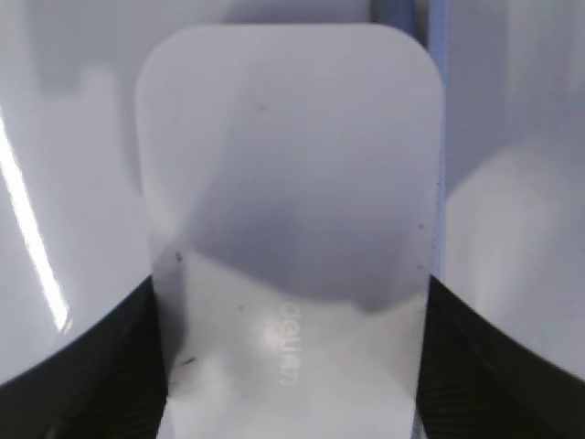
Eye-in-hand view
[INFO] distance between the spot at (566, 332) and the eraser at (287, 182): 12.7 cm
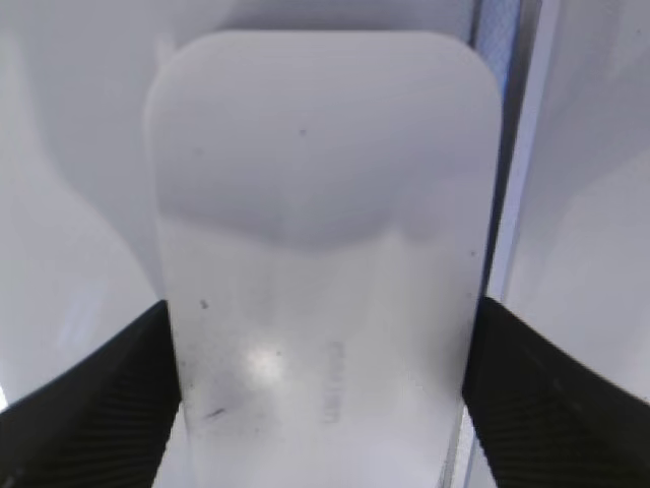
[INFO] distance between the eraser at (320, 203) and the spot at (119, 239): 6.3 cm
